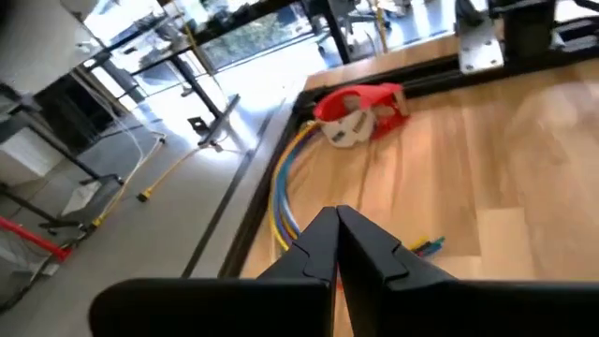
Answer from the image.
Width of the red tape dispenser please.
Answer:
~85 millimetres
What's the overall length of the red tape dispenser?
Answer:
~123 millimetres
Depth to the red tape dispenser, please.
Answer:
~435 millimetres
